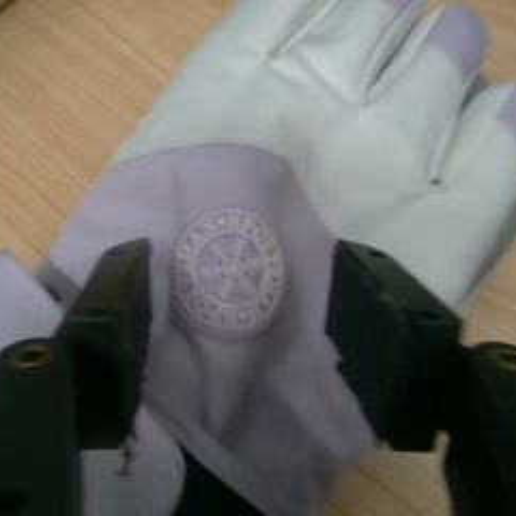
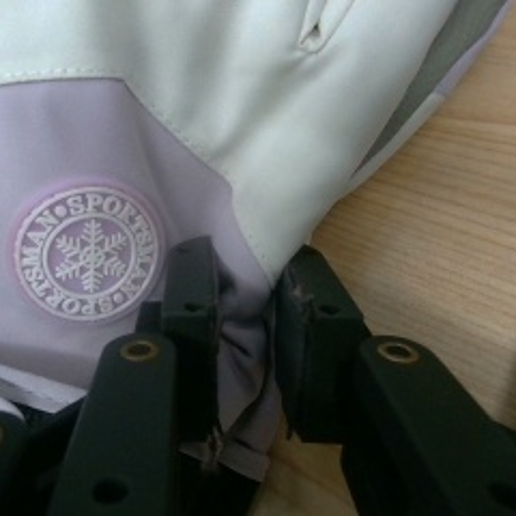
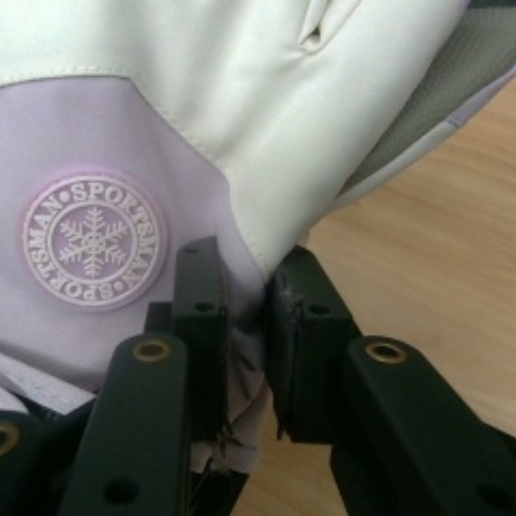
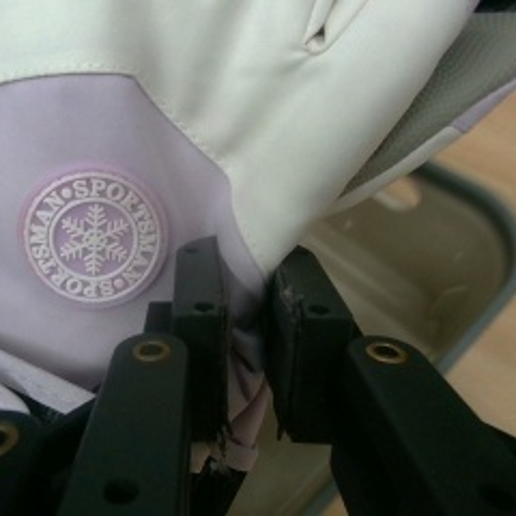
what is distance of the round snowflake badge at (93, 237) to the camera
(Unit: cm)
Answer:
9.0 centimeters or so.
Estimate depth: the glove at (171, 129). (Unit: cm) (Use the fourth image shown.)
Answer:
Around 8.9 centimeters.
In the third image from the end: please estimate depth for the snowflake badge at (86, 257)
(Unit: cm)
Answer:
Around 8.8 centimeters.
